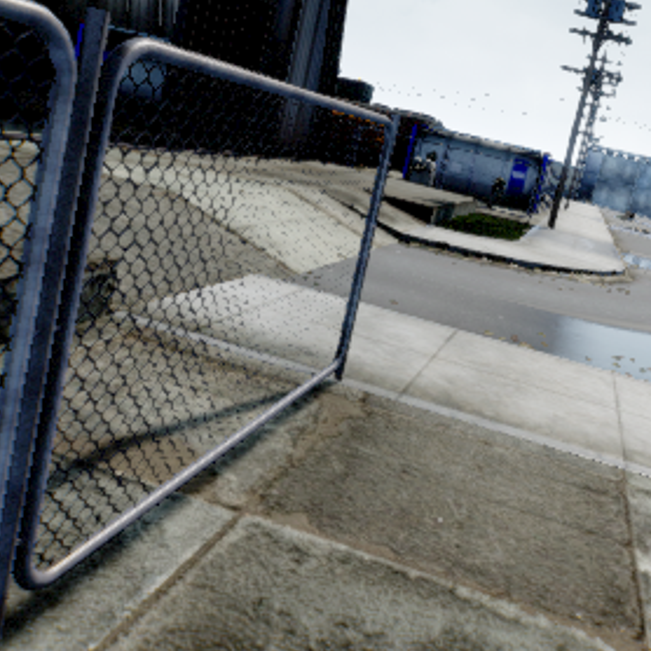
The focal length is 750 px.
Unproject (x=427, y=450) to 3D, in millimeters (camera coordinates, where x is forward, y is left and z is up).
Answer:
(5270, -737, -840)

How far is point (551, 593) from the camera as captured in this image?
3841 millimetres

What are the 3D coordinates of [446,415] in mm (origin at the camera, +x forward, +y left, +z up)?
(5986, -990, -688)

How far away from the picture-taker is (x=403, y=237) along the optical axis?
1658cm

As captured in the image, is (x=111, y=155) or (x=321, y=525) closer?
(x=321, y=525)

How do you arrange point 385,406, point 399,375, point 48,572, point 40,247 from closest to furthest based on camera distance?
point 40,247
point 48,572
point 385,406
point 399,375

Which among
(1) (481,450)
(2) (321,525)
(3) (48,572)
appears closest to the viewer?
(3) (48,572)

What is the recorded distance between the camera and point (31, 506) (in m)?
2.85

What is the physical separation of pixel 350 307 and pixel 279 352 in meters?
0.95

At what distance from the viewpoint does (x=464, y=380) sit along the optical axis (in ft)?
22.8

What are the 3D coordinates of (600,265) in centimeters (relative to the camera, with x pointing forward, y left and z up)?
(1866, -722, 158)

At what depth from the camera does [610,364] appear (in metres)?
9.51

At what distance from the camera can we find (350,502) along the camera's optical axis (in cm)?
439

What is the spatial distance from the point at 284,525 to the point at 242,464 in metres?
0.66

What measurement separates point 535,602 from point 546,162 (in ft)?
110

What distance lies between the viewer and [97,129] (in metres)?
2.50

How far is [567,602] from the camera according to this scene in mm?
3785

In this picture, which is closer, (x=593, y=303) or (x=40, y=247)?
(x=40, y=247)

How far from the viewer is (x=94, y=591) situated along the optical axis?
11.0 ft

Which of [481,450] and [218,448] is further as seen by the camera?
[481,450]

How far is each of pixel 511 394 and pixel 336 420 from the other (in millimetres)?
2094

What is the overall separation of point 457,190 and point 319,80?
517 inches

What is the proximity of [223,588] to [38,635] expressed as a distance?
2.41 ft
